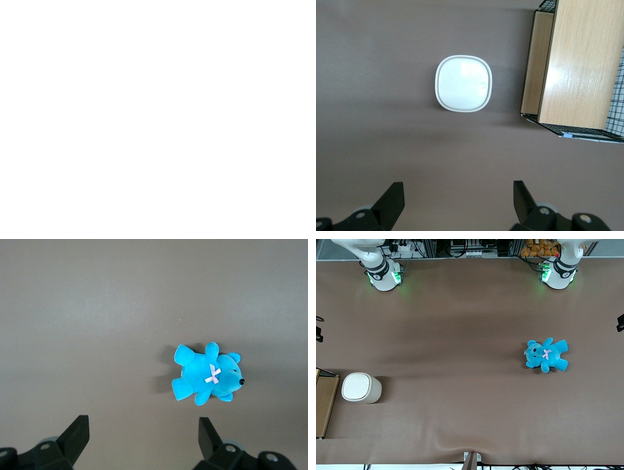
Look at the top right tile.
To grasp the crate at <578, 63>, the jaws have to slide right.
In the gripper's forward direction, the gap from the tips to the crate at <578, 63> measures 26.2 centimeters.
